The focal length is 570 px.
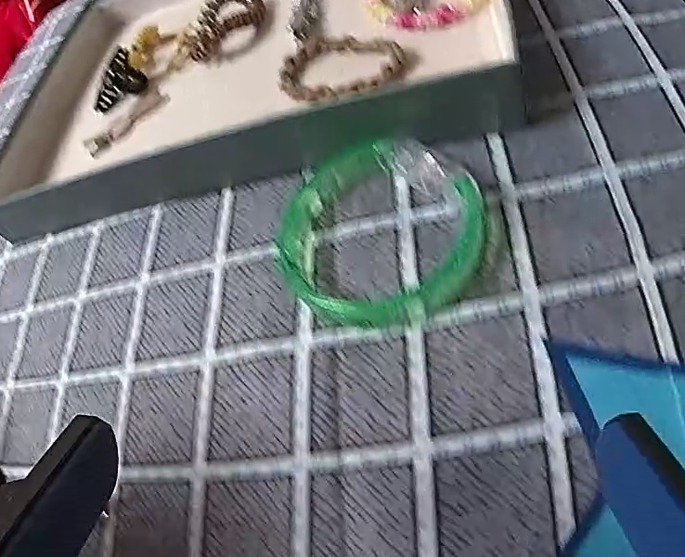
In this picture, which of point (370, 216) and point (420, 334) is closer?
point (420, 334)

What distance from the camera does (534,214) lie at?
190 mm

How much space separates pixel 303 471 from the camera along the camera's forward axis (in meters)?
0.17

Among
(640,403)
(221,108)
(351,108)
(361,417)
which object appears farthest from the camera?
(221,108)

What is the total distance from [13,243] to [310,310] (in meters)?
0.21

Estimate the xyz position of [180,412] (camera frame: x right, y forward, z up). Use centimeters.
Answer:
(-5.9, 20.0, -4.9)

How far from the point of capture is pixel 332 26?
0.935 feet

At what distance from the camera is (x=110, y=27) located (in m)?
0.39

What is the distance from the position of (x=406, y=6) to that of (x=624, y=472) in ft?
0.80

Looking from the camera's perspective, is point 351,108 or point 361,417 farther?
point 351,108

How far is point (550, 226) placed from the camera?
186 mm

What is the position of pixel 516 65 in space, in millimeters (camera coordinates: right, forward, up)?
(61, 183, 74)

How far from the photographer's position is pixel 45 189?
0.25 metres

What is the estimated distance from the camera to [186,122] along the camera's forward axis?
285mm

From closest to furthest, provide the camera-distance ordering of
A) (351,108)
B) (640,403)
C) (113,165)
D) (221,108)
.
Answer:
(640,403), (351,108), (113,165), (221,108)

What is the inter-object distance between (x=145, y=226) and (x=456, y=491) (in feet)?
0.60

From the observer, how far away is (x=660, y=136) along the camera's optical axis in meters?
0.19

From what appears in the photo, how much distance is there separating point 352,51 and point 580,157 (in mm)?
128

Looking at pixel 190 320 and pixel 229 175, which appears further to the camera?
pixel 229 175

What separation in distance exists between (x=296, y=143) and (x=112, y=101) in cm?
16.8

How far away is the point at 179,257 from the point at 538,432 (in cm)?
16.2

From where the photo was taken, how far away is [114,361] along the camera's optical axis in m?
0.22

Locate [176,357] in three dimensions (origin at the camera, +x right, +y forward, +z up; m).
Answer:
(-0.064, 0.213, -0.031)
